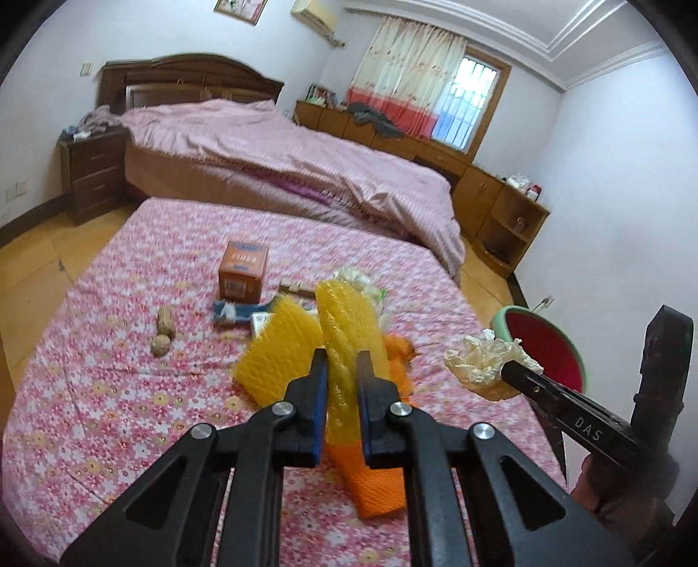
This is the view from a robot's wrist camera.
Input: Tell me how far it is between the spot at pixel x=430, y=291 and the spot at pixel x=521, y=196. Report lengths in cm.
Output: 241.3 cm
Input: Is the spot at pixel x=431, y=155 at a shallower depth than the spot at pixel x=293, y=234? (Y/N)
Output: N
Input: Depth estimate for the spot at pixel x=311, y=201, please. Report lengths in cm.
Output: 88.2 cm
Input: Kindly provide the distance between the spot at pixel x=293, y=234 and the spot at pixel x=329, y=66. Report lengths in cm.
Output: 382.6 cm
